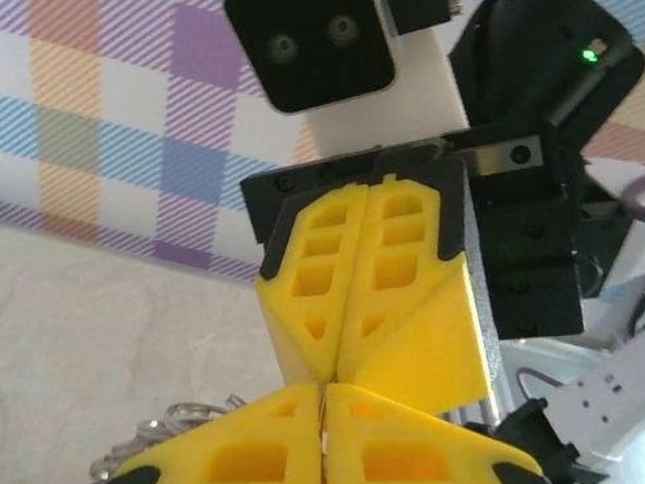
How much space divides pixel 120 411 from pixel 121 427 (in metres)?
0.019

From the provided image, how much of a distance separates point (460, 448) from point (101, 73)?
0.679 m

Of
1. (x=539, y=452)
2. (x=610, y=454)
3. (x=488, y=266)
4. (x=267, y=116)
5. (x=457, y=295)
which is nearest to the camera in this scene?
(x=457, y=295)

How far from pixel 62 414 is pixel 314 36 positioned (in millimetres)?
510

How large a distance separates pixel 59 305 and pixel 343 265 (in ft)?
1.961

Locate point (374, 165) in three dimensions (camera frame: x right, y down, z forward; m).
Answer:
(0.016, -0.024, 0.161)

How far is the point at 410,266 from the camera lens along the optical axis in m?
0.113

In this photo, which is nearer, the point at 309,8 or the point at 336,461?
the point at 336,461

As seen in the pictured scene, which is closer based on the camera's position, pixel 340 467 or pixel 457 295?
pixel 340 467

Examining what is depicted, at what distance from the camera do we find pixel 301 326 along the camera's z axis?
108 millimetres

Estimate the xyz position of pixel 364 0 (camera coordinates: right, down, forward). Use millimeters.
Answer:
(11, -63, 130)

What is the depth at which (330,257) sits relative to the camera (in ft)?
0.399

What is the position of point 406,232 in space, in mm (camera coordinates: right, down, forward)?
(20, -2, 122)

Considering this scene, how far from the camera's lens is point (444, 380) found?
10.5 cm

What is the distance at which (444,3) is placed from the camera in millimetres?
135

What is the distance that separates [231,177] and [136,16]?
0.232m

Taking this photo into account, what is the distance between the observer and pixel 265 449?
0.073m

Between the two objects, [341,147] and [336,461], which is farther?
[341,147]

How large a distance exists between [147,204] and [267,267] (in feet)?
2.176

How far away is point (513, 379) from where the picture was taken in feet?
2.353

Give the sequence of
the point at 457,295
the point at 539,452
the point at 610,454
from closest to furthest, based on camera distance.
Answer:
the point at 457,295, the point at 610,454, the point at 539,452

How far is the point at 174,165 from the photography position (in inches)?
27.59

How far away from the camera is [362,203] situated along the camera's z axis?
5.33 inches
